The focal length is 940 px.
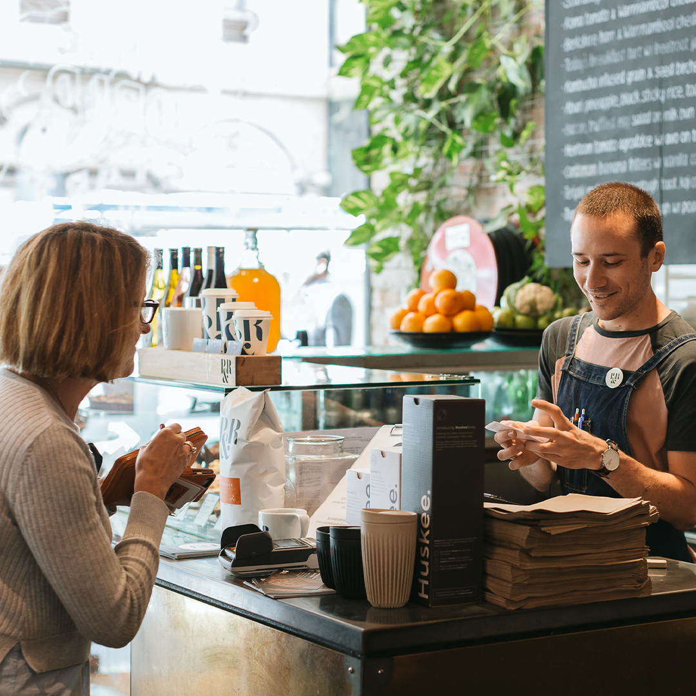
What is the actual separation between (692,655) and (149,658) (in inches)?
39.9

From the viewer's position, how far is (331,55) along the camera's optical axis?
20.7 ft

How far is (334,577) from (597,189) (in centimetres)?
105

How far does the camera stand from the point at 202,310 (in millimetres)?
2213

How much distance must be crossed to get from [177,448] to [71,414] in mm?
186

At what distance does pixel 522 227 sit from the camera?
4293mm

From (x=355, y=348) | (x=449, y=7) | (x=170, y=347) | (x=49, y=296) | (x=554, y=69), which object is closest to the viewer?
(x=49, y=296)

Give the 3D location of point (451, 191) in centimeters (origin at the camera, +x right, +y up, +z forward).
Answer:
(58, 88, 528)

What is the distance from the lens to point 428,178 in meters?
5.39

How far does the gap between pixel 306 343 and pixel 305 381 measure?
62.4 inches

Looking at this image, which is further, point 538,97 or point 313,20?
point 313,20

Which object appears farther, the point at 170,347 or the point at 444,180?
the point at 444,180

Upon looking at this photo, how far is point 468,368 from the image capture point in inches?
128

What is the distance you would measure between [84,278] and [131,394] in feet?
3.74

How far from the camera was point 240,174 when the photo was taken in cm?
608

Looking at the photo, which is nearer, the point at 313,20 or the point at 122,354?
the point at 122,354

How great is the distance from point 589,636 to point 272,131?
17.0 feet

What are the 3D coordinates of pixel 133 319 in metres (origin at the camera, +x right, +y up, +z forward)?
(-0.31, 0.04, 1.36)

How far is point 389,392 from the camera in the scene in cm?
214

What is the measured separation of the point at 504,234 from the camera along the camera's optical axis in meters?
4.40

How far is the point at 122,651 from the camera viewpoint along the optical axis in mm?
2254

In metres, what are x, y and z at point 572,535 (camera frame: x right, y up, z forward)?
(0.33, -0.28, 1.39)

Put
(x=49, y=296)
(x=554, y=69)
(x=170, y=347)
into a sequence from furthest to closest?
(x=554, y=69) → (x=170, y=347) → (x=49, y=296)
